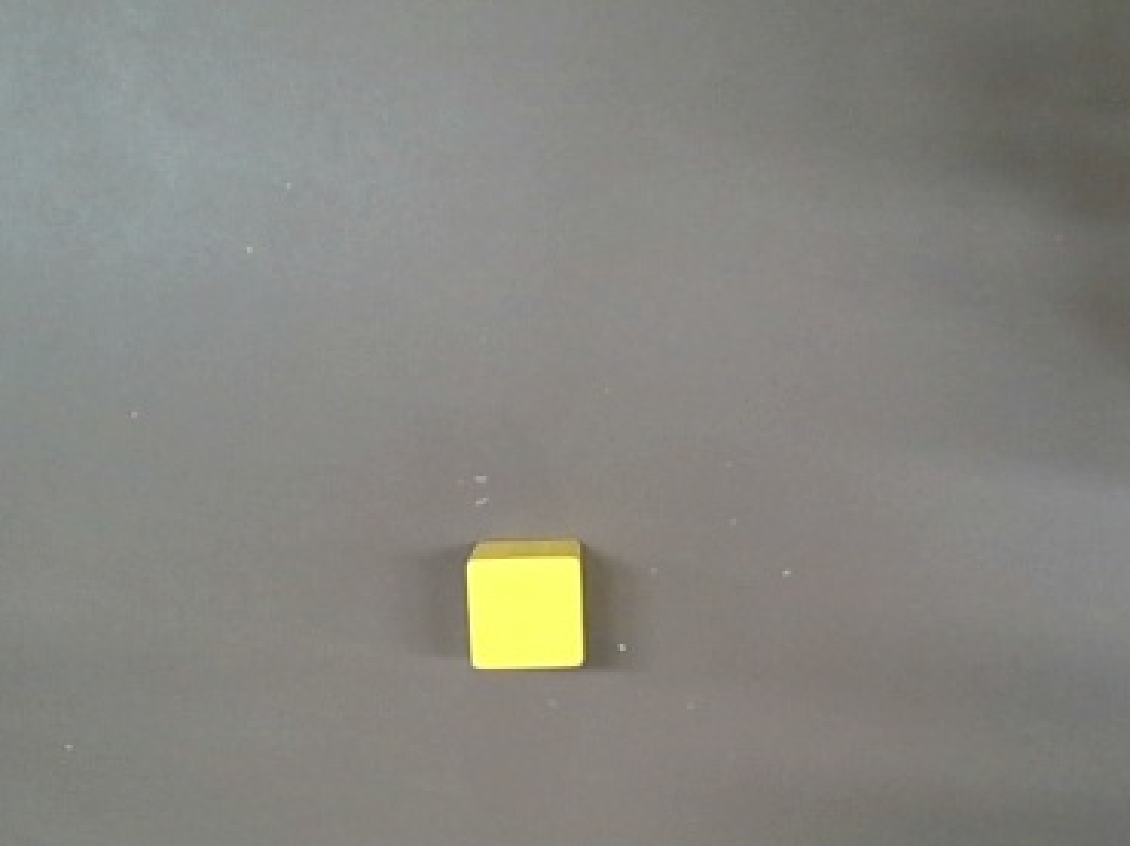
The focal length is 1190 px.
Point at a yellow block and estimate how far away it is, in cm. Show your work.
Position in the image: (523, 584)
Edges: (526, 542), (526, 667)
Size in pixels = 667 − 542 = 125 px
True size ≈ 5.5 cm
Depth = focal length × true size / size in pixels = 1190 × 5.5 / 125 = 52.4 cm
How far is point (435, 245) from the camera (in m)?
0.542
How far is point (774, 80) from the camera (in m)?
0.526
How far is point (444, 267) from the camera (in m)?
0.543
